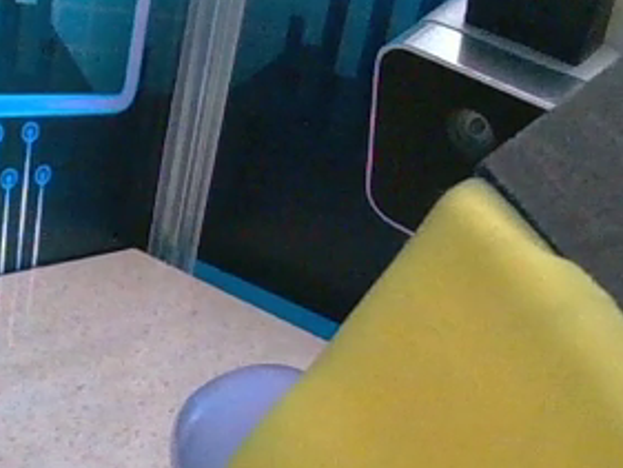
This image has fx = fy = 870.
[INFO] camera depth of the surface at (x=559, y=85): 14.5 centimeters.
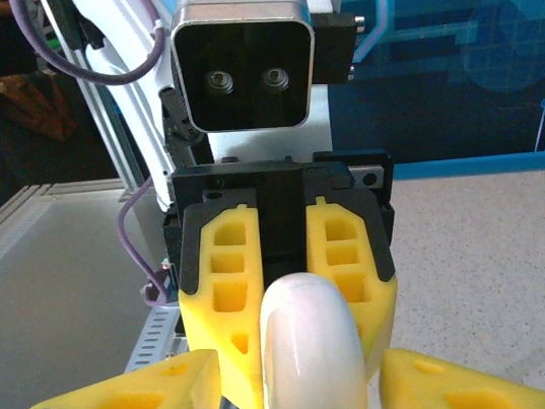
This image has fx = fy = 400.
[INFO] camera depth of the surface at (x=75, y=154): 221.9 centimeters.
